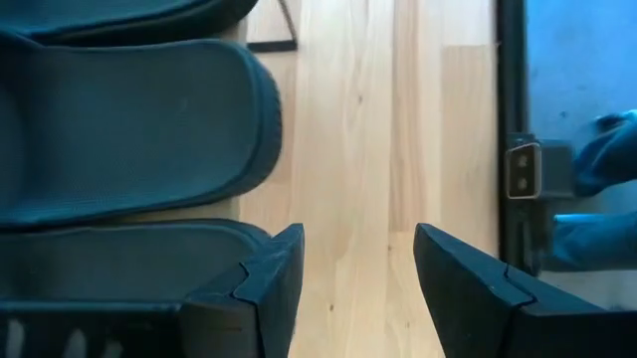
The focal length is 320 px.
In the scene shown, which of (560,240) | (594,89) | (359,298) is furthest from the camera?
(594,89)

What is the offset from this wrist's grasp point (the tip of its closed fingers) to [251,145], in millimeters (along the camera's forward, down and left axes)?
(28, -35, 40)

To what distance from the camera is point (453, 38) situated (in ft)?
1.03

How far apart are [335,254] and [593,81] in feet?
4.00

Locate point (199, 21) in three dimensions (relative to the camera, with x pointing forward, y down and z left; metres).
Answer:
(0.151, -0.076, 0.058)

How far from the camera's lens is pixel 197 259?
13.6cm

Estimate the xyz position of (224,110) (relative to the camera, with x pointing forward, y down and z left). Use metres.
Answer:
(0.142, -0.032, 0.043)

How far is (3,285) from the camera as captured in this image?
5.60 inches

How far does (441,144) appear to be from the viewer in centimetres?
30.2

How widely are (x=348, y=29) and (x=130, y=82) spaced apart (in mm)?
235

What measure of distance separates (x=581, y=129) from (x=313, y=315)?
116.6 cm

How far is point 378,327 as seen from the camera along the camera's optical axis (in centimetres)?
28.9

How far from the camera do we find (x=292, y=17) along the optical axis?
1.089 ft

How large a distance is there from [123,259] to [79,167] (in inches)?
1.93

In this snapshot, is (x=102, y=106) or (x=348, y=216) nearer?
(x=102, y=106)

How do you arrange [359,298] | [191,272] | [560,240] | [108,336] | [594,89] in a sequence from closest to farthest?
[108,336], [191,272], [359,298], [560,240], [594,89]

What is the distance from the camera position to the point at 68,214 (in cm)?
14.3

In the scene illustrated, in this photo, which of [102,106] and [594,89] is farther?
[594,89]

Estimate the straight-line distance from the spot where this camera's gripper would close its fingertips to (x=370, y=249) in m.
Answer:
0.20

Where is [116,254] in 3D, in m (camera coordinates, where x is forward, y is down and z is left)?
(0.140, 0.031, 0.090)

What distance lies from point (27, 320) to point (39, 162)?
0.511 ft

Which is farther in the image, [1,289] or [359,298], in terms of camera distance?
[359,298]

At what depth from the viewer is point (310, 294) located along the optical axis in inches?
11.73

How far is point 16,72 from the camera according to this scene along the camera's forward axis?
0.508ft

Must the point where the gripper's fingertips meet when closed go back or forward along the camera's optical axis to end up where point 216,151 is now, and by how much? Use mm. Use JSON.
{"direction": "forward", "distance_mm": 30}

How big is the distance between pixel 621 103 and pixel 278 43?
48.61 inches

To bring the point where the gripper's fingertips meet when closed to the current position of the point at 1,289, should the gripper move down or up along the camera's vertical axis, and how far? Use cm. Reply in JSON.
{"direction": "down", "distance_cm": 2.9}
